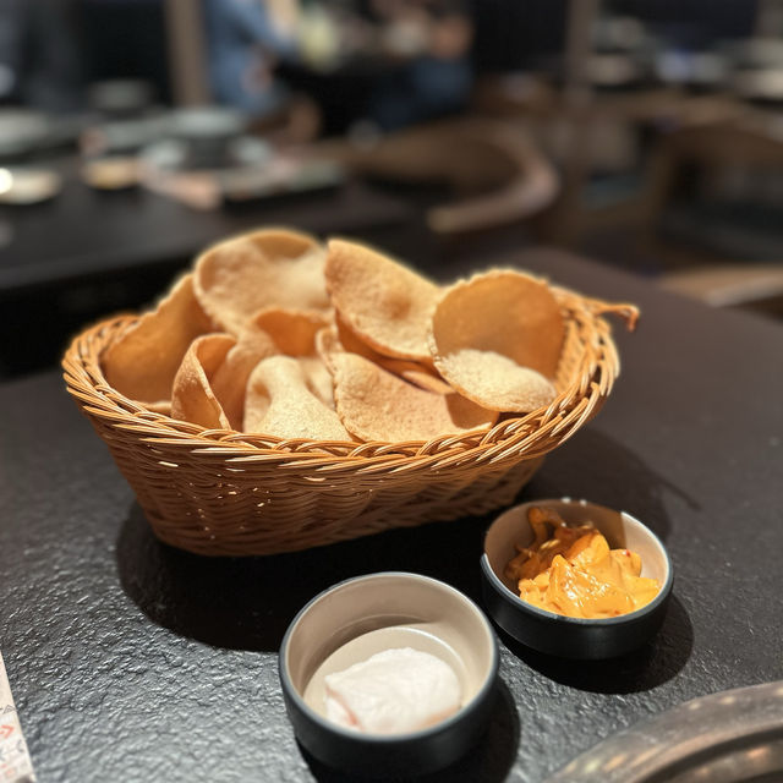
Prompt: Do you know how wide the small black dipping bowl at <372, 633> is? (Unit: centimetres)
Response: Just about 7.5 cm.

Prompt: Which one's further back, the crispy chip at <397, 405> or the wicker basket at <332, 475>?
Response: The crispy chip is more distant.

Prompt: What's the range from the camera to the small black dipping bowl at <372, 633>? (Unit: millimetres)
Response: The depth is 439 mm.

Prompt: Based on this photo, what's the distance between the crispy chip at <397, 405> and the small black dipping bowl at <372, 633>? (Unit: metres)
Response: I'd say 0.110 m.

